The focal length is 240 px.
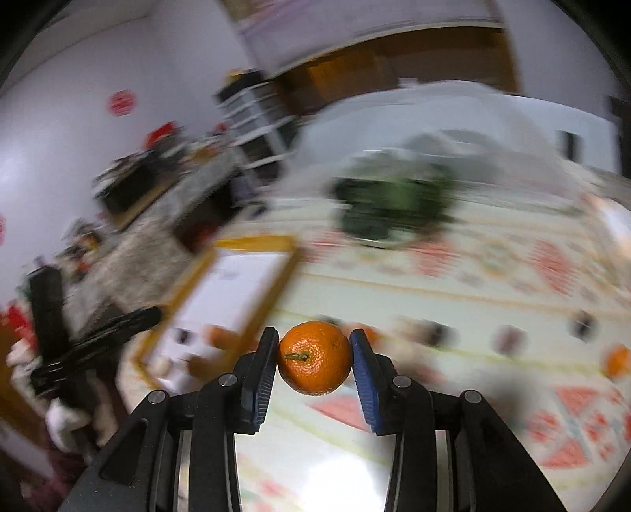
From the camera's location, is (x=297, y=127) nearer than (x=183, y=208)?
No

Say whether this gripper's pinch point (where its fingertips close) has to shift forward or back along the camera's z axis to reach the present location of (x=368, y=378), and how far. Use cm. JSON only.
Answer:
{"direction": "back", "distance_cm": 5.0}

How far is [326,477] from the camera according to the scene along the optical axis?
6.49 inches

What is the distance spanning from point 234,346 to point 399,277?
0.23 m

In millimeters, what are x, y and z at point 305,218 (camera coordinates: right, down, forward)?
(-15, -117, 519)

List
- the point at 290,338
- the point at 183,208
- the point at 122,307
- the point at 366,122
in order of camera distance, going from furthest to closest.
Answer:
the point at 183,208, the point at 122,307, the point at 366,122, the point at 290,338

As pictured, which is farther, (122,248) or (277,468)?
(122,248)

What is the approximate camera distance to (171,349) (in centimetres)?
38.0

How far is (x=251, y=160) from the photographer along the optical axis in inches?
62.13

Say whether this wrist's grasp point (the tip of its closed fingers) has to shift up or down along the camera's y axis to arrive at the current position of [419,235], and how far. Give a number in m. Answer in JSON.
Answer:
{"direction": "up", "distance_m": 0.089}

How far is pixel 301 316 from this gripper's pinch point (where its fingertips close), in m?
0.20

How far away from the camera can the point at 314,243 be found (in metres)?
0.44

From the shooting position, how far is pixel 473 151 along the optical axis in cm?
32.7

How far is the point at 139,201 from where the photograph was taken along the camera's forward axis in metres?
1.12

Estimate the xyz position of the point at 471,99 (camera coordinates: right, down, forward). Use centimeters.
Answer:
(30.8, -33.4, 29.9)

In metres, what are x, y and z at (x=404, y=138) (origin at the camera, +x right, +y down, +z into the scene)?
(0.217, -0.315, 0.476)

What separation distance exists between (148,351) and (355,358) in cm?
44.2

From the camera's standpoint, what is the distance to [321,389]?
9.9cm

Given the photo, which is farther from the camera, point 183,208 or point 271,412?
point 183,208

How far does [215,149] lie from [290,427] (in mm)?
1791

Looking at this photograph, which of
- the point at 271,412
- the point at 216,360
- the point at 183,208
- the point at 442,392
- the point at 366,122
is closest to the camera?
the point at 442,392

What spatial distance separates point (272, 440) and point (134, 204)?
1.46 meters

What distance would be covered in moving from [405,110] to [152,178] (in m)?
1.42

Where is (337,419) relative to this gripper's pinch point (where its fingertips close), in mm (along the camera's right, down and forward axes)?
(25, 110, 78)

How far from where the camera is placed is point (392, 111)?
1.430 feet

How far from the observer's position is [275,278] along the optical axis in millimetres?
350

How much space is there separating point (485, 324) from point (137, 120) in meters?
2.30
